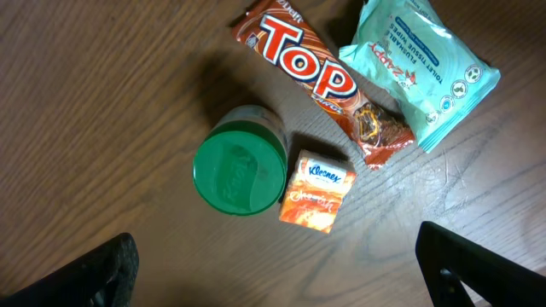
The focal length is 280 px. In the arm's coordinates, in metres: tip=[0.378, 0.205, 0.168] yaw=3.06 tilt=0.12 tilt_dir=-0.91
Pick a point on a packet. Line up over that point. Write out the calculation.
Packet: pixel (406, 52)
Going straight down, the gripper lands at: (283, 157)
Error right in the image ≈ 0.085 m
Error up in the image ≈ 0.067 m
Image right, in the arm's axes = (cos(yaw), sin(yaw)) = (cos(3.06), sin(3.06)) = (-0.997, 0.082)
Image up, in the arm's axes = (-sin(yaw), cos(yaw)) = (-0.082, -0.997)
Move = error right × image right + error up × image up = 0.085 × (-0.997, 0.082) + 0.067 × (-0.082, -0.997) = (-0.090, -0.060) m
Target = tip + move = (0.378, 0.205) + (-0.090, -0.060) = (0.288, 0.145) m
Length of the move = √((-0.090)² + (-0.060)²) = 0.108 m
Already lined up (within 0.02 m)? 0.108 ≥ 0.02, so no
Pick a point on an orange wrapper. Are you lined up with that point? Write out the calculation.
Orange wrapper: pixel (322, 178)
Going straight down, the gripper lands at: (283, 157)
Error right in the image ≈ 0.032 m
Error up in the image ≈ -0.037 m
Image right, in the arm's axes = (cos(yaw), sin(yaw)) = (cos(3.06), sin(3.06)) = (-0.997, 0.082)
Image up, in the arm's axes = (-sin(yaw), cos(yaw)) = (-0.082, -0.997)
Move = error right × image right + error up × image up = 0.032 × (-0.997, 0.082) + (-0.037) × (-0.082, -0.997) = (-0.029, 0.040) m
Target = tip + move = (0.378, 0.205) + (-0.029, 0.040) = (0.349, 0.245) m
Length of the move = √((-0.029)² + 0.040²) = 0.049 m
Lined up (within 0.02 m)? 0.049 ≥ 0.02, so no
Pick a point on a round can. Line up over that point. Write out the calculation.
Round can: pixel (240, 160)
Going straight down, the gripper lands at: (283, 157)
Error right in the image ≈ -0.029 m
Error up in the image ≈ -0.002 m
Image right, in the arm's axes = (cos(yaw), sin(yaw)) = (cos(3.06), sin(3.06)) = (-0.997, 0.082)
Image up, in the arm's axes = (-sin(yaw), cos(yaw)) = (-0.082, -0.997)
Move = error right × image right + error up × image up = -0.029 × (-0.997, 0.082) + (-0.002) × (-0.082, -0.997) = (0.029, 0.000) m
Target = tip + move = (0.378, 0.205) + (0.029, 0.000) = (0.407, 0.205) m
Length of the move = √(0.029² + 0.000²) = 0.029 m
Already lined up (within 0.02 m)? 0.029 ≥ 0.02, so no
